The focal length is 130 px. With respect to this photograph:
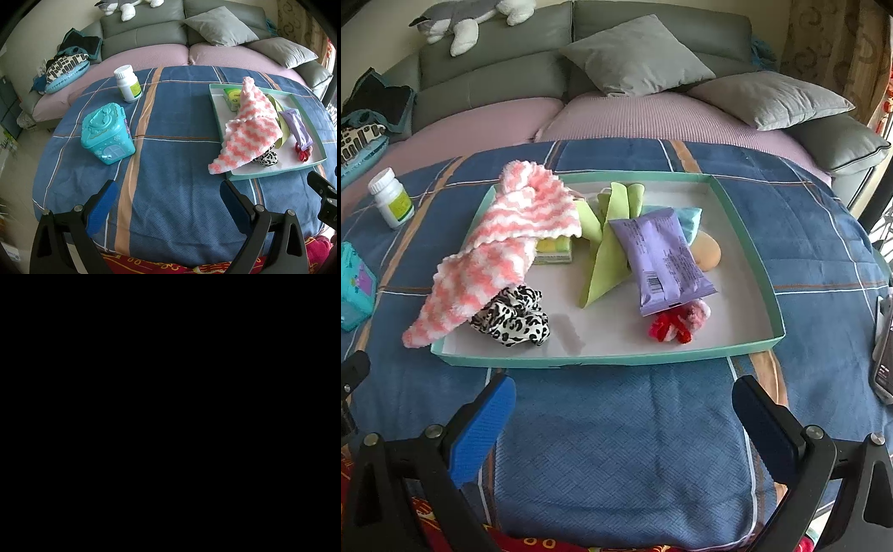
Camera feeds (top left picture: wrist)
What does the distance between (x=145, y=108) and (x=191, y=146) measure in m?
0.156

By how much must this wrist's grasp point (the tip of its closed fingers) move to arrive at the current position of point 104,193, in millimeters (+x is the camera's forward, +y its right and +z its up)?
(-45, -47, -2)

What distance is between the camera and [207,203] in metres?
0.166

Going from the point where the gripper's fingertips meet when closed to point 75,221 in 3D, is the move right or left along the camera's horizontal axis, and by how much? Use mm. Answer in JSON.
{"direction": "left", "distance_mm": 53}

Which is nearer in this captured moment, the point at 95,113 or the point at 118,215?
the point at 118,215

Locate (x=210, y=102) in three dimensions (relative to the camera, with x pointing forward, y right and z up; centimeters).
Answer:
(28.5, 10.1, 10.1)

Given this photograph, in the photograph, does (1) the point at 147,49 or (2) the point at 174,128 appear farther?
(1) the point at 147,49

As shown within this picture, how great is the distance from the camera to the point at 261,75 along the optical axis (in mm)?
350

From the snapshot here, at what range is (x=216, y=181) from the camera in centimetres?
18.3

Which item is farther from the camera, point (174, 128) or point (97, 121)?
point (174, 128)

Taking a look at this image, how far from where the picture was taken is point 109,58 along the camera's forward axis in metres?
0.752

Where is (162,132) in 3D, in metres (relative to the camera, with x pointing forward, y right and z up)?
(0.255, -0.011, 0.025)

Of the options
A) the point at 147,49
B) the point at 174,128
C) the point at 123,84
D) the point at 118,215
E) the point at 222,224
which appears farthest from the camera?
the point at 147,49

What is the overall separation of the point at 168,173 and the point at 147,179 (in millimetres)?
35

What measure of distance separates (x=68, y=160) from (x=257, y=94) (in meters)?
0.454

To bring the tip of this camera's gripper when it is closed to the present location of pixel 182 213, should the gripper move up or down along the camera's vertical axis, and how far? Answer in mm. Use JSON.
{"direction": "down", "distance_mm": 60}

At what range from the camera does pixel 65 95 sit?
634mm

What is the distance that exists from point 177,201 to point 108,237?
0.416 feet

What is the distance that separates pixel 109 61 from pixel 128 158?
813 mm

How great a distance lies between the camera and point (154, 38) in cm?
74.1

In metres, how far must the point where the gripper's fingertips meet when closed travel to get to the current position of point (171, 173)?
0.073

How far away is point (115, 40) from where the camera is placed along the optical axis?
0.779 meters

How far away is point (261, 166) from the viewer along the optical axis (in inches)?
7.11

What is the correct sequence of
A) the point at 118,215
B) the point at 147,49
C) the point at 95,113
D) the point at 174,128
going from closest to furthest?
the point at 118,215 < the point at 95,113 < the point at 174,128 < the point at 147,49

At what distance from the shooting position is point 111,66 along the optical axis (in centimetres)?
60.0

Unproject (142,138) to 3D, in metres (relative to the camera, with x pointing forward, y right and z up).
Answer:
(0.253, -0.049, 0.012)

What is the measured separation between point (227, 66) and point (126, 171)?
1.777 ft
